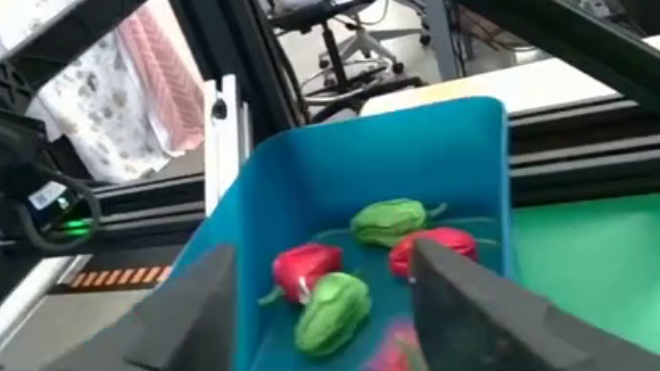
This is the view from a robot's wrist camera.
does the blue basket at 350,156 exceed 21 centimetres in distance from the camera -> Yep
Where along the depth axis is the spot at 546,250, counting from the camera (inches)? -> Approx. 9.9 inches
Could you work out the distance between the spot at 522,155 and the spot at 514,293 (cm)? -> Approx. 22.8 centimetres
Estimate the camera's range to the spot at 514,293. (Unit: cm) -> Approx. 8.2 centimetres
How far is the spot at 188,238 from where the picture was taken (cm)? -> Approx. 33.9 centimetres
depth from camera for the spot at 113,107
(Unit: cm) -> Approx. 229.7 centimetres
